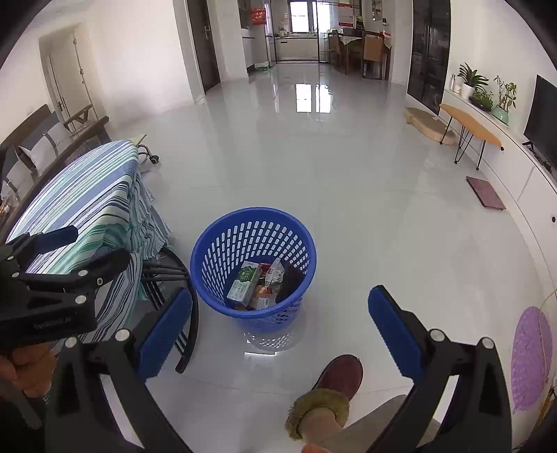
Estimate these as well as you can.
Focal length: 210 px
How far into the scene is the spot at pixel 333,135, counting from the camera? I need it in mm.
1291 millimetres
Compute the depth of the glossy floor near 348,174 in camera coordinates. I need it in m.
0.991 metres
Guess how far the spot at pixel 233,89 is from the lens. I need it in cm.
243.9 centimetres
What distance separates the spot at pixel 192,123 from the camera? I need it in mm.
1676 millimetres
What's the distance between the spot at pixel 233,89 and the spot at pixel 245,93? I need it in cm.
41.7 centimetres
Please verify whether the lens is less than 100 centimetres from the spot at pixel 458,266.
Yes
